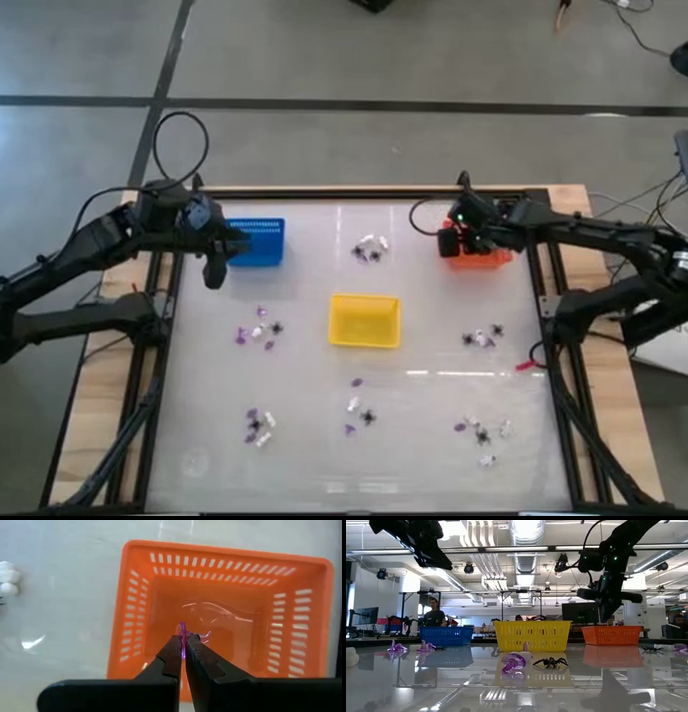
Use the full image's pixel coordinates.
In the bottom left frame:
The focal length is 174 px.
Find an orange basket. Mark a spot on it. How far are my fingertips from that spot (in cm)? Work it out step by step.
Where the fingertips would meet: at (187, 644), depth ≈ 10.9 cm
Orange basket: at (224, 552), depth ≈ 12.6 cm
Ahead = object depth - fingertip depth = 12.6 - 10.9 = 1.7 cm
Right of the fingertips ≈ 2.9 cm
Down from the fingertips ≈ -6.4 cm
Distance = √(ahead² + right² + down²) = √(1.7² + 2.9² + (-6.4)²) = 7.2 cm
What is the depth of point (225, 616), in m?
0.178
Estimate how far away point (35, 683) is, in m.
0.184
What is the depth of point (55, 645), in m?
0.185
